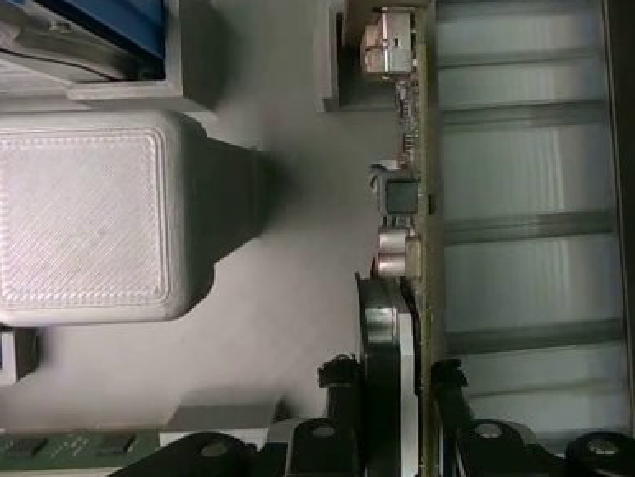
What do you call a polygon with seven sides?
A heptagon

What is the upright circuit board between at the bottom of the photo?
The black gripper fingers

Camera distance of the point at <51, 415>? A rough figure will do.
0.24 m

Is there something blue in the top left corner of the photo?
Yes, there is

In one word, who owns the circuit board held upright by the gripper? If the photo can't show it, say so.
Unknown

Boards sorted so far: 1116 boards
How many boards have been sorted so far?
So far, 1116 boards have been sorted.

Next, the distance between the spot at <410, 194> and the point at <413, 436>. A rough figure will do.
0.05 m

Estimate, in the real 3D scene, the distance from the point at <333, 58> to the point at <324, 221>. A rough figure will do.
0.06 m

